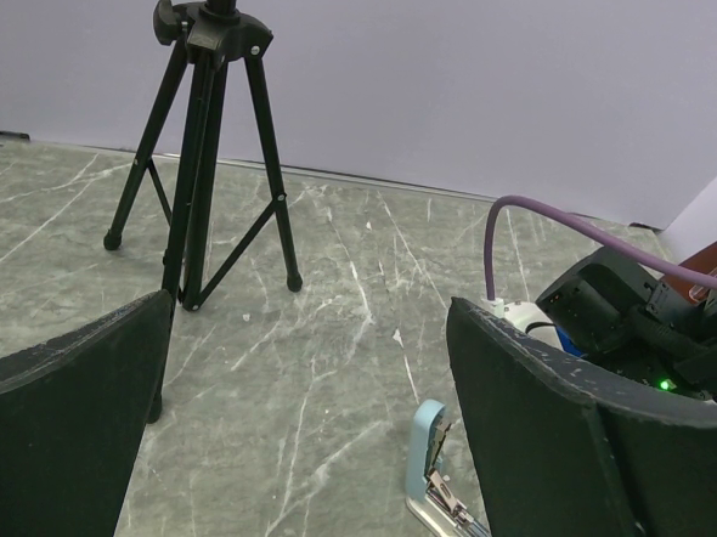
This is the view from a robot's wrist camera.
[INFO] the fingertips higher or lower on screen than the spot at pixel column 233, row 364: Higher.
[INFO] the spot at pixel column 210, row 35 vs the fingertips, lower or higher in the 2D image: Higher.
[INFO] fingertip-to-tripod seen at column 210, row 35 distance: 8.6 inches.
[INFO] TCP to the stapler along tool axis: 0.5 inches.
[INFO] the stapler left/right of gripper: Right.
